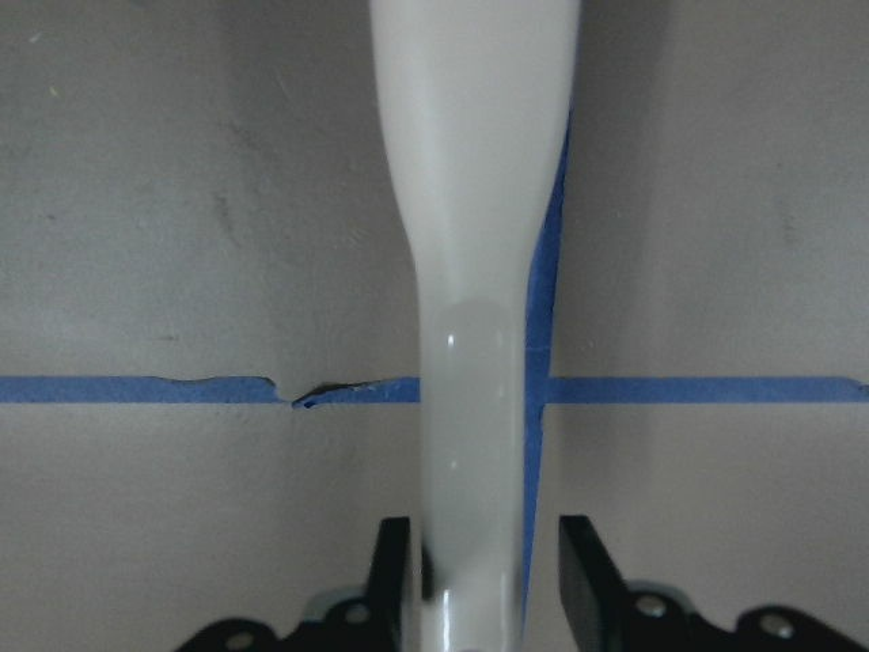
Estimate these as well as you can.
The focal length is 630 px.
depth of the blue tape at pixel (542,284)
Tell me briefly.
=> Approximately 18.9 centimeters.
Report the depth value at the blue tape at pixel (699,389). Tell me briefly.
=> About 20.6 centimeters.
